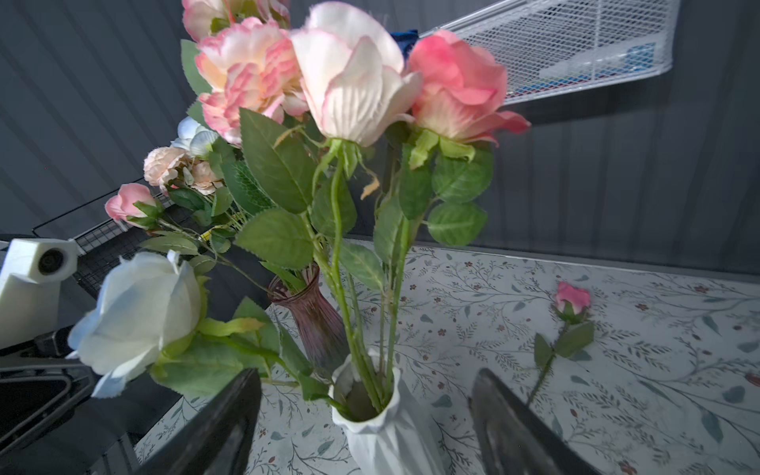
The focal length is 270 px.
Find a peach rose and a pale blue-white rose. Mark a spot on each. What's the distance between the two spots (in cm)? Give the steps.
Peach rose: at (162, 162), depth ~ 40.1 cm
Pale blue-white rose: at (146, 312), depth ~ 14.4 cm
Gap across the image ~ 23.4 cm
Depth gap = 40.1 - 14.4 = 25.7 cm
Straight-line distance = sqrt(gap across the image**2 + depth gap**2) = sqrt(23.4**2 + 25.7**2) = 34.8 cm
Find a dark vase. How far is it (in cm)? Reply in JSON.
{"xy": [318, 319], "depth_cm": 47.2}
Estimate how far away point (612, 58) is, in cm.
32.6
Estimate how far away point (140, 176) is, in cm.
58.8
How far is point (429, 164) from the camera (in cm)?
19.0
